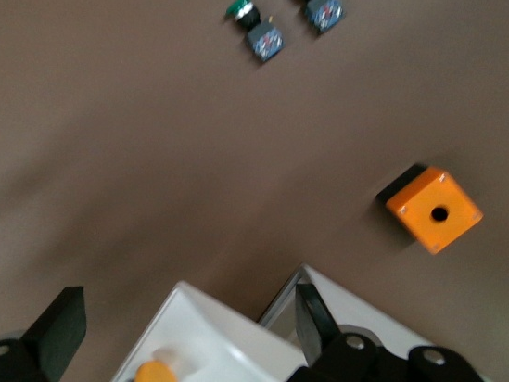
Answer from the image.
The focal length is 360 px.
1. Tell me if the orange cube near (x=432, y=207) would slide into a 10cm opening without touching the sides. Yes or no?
yes
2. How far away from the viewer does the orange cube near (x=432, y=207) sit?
43.0cm
